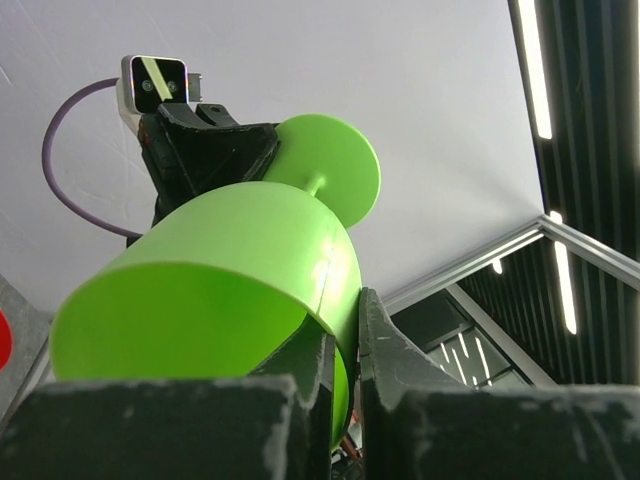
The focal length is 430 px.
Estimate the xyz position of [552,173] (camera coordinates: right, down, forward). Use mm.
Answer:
(1461, -418, 2593)

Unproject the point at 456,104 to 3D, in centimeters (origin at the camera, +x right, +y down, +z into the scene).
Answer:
(25.0, -24.8, 77.1)

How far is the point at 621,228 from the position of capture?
7.238 ft

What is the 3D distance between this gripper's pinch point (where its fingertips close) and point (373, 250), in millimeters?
714

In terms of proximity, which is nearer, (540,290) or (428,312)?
(428,312)

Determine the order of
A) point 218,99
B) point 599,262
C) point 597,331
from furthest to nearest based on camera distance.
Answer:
1. point 597,331
2. point 599,262
3. point 218,99

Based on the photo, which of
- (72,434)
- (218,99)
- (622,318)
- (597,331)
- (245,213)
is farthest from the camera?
(597,331)

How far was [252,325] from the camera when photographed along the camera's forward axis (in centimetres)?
16.7

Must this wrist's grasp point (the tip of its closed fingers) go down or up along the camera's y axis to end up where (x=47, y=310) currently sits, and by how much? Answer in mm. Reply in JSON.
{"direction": "down", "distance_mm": 99}

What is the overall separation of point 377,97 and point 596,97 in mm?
1814

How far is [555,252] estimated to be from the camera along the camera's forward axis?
3.032 meters

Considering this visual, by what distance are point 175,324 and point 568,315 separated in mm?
3584

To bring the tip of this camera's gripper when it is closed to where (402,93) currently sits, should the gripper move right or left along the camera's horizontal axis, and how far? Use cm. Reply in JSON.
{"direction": "right", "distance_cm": 13.3}

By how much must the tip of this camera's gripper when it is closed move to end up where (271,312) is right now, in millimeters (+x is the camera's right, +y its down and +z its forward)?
(-30, 9, 21)

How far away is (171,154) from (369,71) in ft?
1.656

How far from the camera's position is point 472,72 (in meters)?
0.753

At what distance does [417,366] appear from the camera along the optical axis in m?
0.080

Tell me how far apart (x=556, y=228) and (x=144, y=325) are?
2.993ft

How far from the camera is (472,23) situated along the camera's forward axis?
0.718m

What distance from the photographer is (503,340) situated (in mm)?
4170

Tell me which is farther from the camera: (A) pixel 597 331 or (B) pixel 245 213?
(A) pixel 597 331

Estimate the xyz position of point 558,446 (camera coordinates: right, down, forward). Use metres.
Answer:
(0.017, 0.015, 0.029)

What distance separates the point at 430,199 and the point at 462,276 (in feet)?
0.610

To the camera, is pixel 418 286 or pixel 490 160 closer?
pixel 490 160

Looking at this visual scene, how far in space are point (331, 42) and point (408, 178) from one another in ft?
0.906

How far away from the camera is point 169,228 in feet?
0.398

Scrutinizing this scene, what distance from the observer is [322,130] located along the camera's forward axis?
0.241 meters
